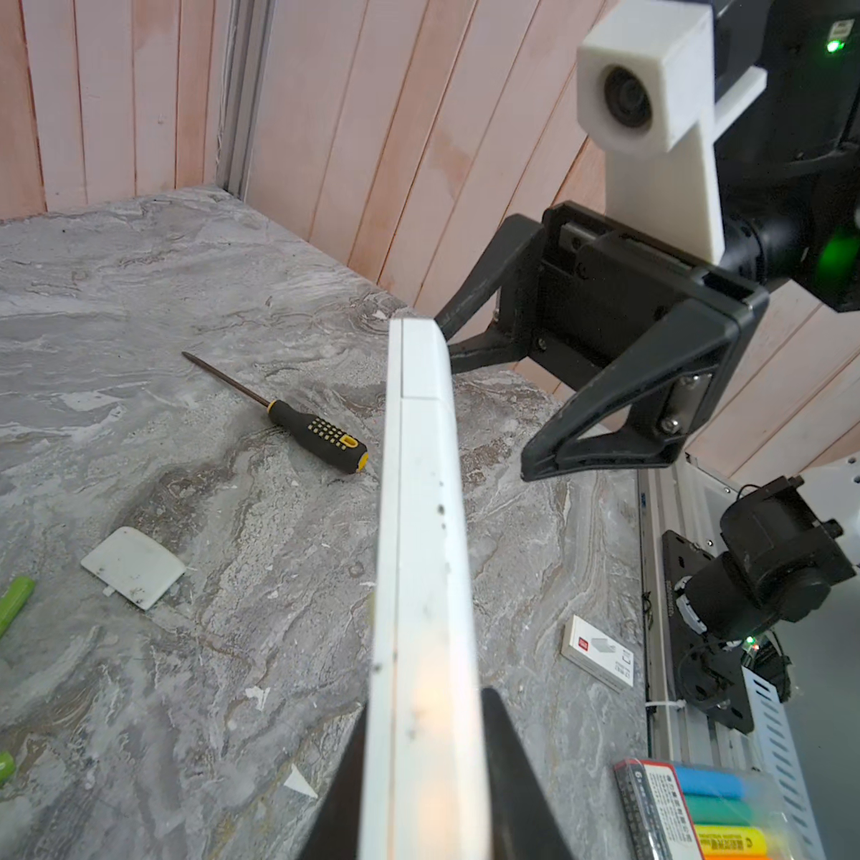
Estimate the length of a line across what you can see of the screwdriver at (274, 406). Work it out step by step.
Actual size: about 18.8 cm
Edge pixels: (192, 354), (364, 465)
Size in pixels = sqrt((364 - 192)^2 + (465 - 354)^2) = 205 px
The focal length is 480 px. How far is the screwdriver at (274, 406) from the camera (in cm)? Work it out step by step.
Depth = focal length * actual size / size in pixels = 480 * 18.8 / 205 = 44.0 cm
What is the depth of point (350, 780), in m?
0.07
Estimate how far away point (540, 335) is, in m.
0.24
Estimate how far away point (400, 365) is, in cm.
11.7
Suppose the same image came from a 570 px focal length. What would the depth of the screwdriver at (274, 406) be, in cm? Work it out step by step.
Depth = focal length * actual size / size in pixels = 570 * 18.8 / 205 = 52.3 cm
